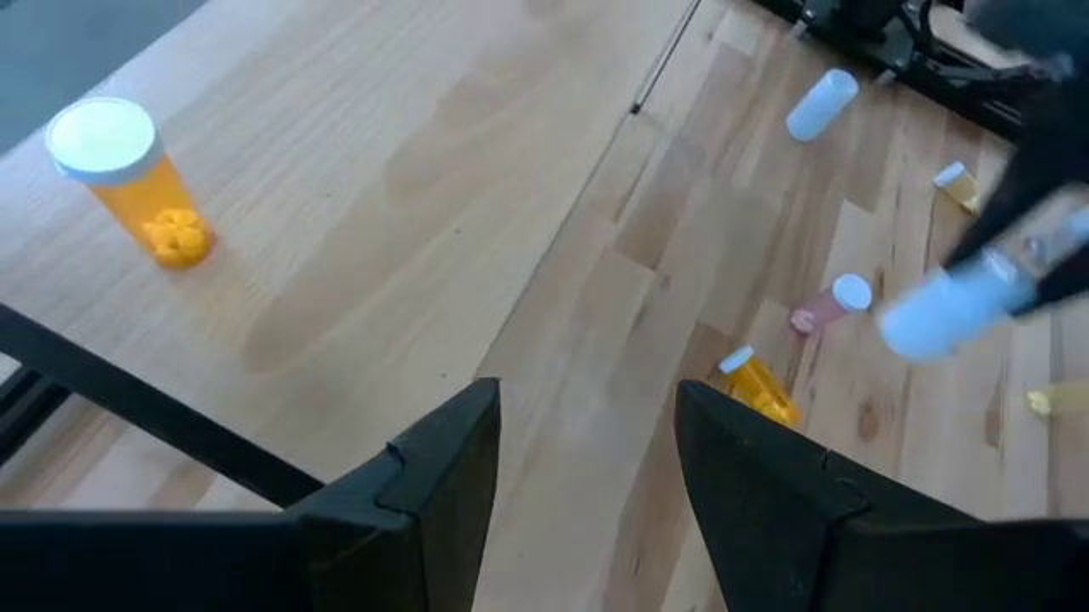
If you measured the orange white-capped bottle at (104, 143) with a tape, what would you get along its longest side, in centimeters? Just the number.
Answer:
6.3
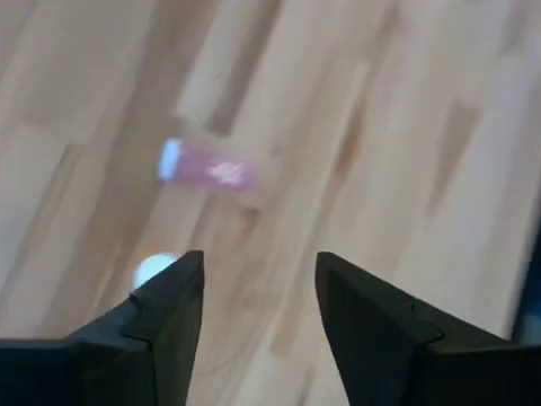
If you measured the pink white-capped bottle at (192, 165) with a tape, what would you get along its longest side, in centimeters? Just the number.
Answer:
6.8
